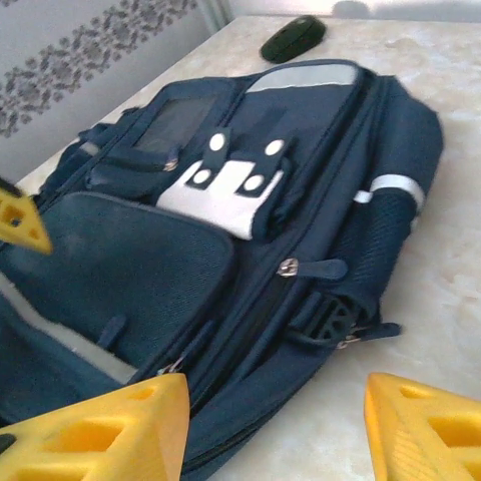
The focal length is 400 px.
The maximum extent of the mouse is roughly 9 cm.
